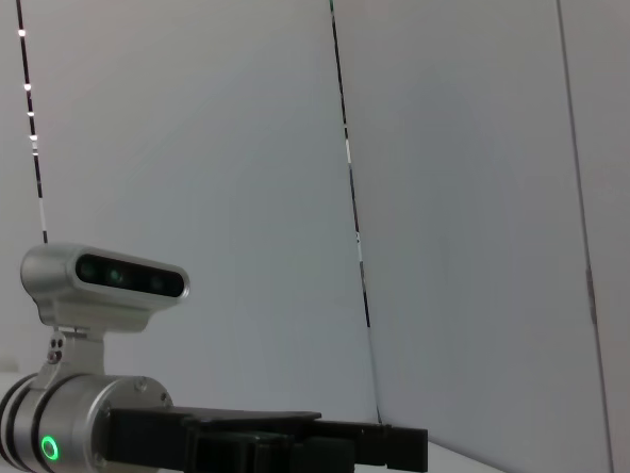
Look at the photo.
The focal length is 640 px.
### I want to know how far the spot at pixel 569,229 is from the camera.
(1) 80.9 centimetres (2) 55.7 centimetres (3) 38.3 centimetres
2

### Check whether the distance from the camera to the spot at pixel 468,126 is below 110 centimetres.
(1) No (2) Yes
2

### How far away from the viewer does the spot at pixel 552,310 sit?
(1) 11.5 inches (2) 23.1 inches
2

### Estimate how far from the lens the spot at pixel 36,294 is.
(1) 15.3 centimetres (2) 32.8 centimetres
2

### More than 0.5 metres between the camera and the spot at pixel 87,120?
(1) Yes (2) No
1

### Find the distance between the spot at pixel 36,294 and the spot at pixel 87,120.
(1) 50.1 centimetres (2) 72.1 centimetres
1

